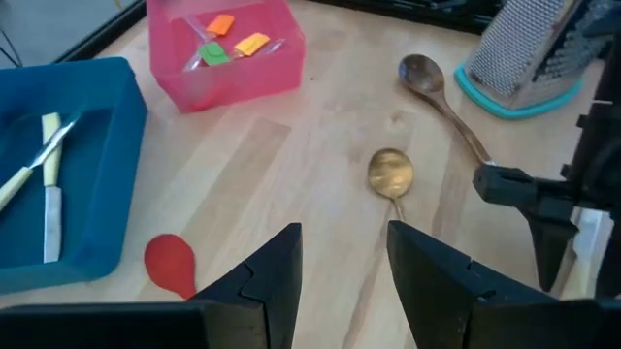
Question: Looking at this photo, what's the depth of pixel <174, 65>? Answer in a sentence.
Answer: Pixel <174, 65> is at a depth of 0.450 meters.

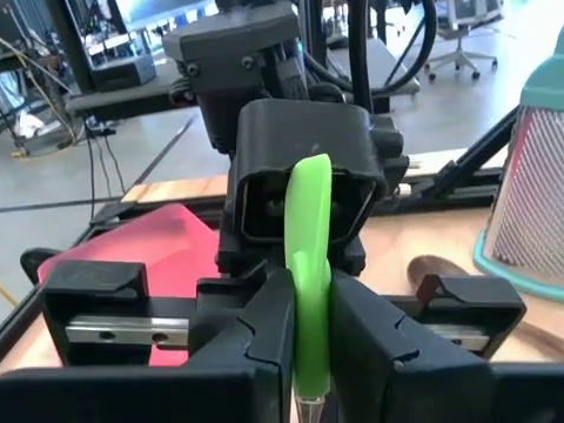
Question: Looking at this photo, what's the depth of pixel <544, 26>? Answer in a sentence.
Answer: Pixel <544, 26> is at a depth of 4.346 meters.

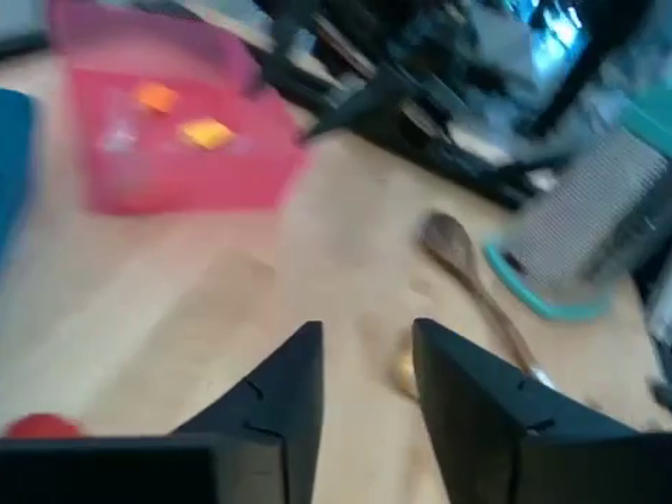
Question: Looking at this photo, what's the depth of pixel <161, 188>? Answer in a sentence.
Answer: Pixel <161, 188> is at a depth of 0.347 meters.

